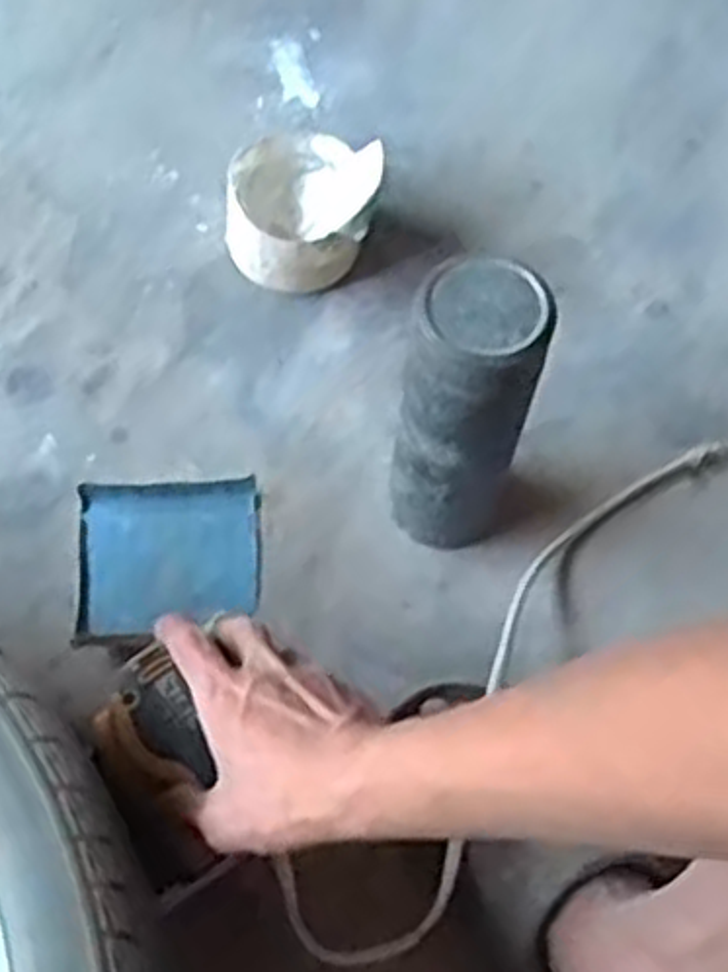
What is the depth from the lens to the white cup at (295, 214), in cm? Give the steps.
Edges: (225, 187), (380, 186)
Actual size across the view: about 10.7 cm
Size in pixels = sqrt((380 - 225)^2 + (187 - 186)^2) = 155 px
Focal length: about 1240 px
Depth = focal length * actual size / size in pixels = 1240 * 10.7 / 155 = 85.6 cm
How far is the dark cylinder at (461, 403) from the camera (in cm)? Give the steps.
Edges: (500, 257), (427, 546)
Actual size across the view: about 16.7 cm
Size in pixels = sqrt((500 - 427)^2 + (546 - 257)^2) = 298 px
Depth = focal length * actual size / size in pixels = 1240 * 16.7 / 298 = 69.5 cm
